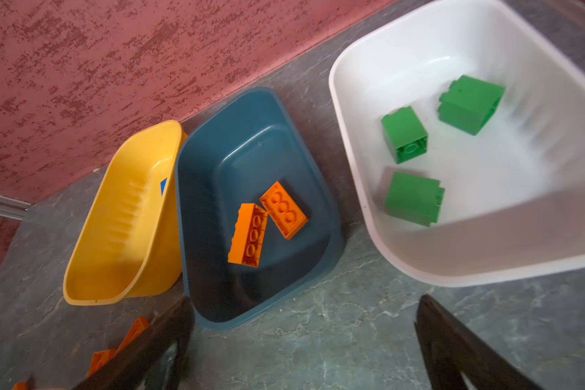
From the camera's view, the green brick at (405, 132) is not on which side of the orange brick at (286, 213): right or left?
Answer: left
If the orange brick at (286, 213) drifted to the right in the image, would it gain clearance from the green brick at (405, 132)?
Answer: no
